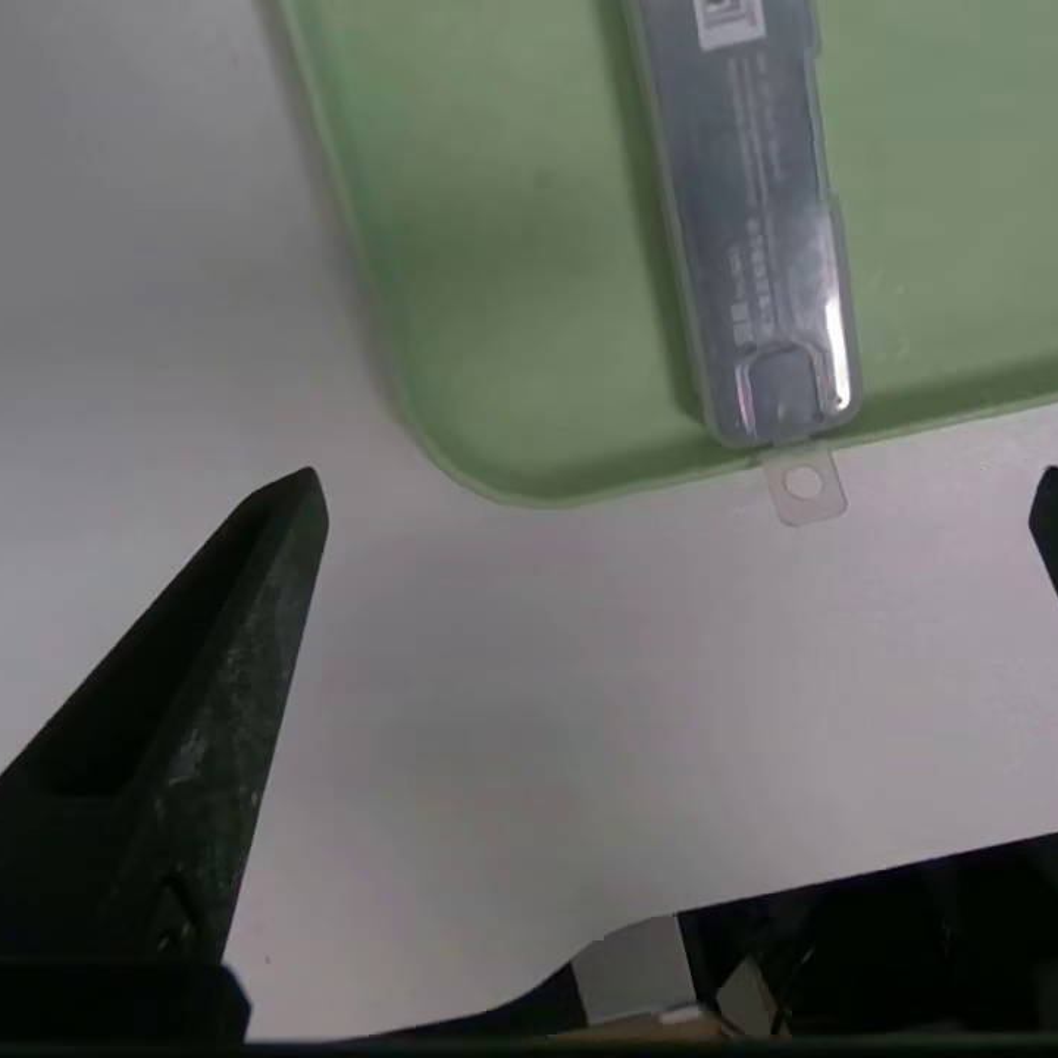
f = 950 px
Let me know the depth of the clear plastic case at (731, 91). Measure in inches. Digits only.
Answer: 7.4
